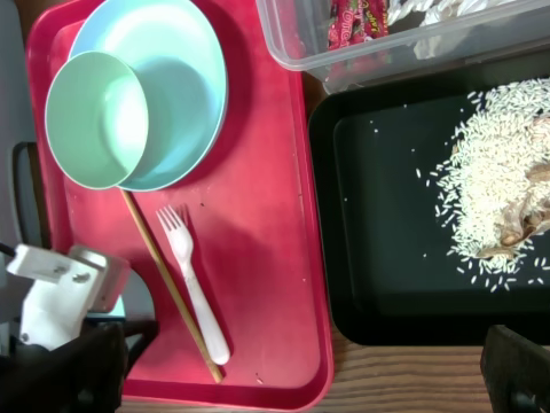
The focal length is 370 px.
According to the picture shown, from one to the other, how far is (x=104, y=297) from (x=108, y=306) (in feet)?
0.04

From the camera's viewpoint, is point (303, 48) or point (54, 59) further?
point (54, 59)

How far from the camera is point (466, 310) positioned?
274 mm

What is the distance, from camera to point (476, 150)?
0.26 meters

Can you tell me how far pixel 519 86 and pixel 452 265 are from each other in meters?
0.14

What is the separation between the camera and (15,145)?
414 mm

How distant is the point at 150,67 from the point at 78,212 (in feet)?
0.58

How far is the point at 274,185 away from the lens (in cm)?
32.8

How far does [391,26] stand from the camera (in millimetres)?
260

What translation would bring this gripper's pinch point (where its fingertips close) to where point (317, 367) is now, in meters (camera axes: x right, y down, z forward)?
(0.031, 0.107, 0.230)

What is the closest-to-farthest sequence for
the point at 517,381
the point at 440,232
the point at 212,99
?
the point at 517,381 → the point at 440,232 → the point at 212,99

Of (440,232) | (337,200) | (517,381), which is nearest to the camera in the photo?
(517,381)

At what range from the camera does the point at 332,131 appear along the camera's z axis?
0.985ft

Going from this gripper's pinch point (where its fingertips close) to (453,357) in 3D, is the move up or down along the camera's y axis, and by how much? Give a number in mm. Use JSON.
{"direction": "down", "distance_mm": 84}

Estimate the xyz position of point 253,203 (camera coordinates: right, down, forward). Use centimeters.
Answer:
(-1.8, -0.3, 33.7)

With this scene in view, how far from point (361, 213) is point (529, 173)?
4.86 inches

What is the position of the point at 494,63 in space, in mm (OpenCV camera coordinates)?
(143, -93, 230)

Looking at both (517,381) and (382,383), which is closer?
(517,381)

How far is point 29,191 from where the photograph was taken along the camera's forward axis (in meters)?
0.42

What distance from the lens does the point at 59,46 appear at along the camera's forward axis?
0.41 m

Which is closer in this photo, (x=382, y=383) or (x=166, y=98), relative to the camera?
(x=382, y=383)

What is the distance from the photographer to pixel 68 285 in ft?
0.92

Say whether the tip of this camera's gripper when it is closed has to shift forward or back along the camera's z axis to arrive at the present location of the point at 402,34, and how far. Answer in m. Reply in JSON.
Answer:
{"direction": "forward", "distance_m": 0.090}

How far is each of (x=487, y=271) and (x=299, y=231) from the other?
15.1 cm

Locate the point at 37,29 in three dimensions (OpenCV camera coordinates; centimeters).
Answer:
(-24.6, -18.4, 40.2)

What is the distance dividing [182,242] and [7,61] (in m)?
0.28

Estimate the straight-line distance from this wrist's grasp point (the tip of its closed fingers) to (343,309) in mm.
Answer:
208
